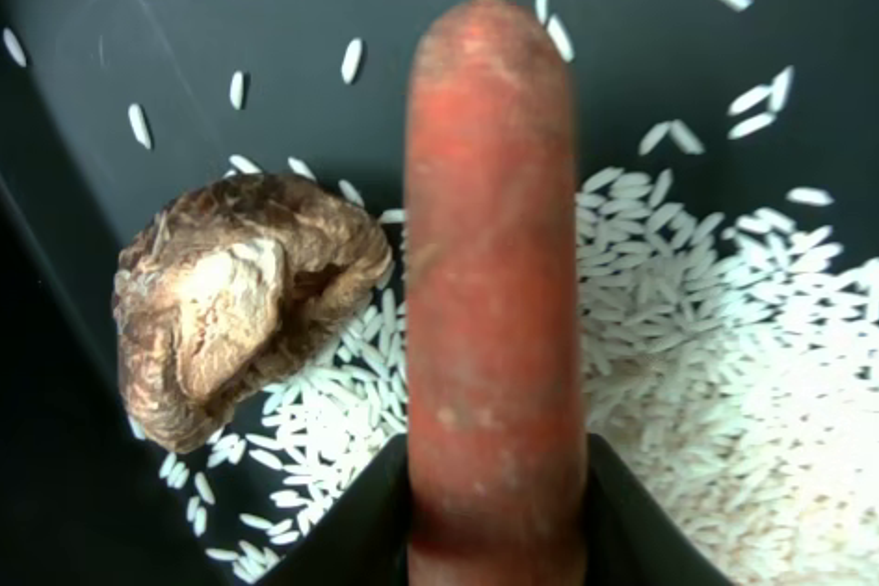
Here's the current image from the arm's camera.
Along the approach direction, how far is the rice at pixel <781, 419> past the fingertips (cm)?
1.3 cm
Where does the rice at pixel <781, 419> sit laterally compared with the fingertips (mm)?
Right: 51 mm
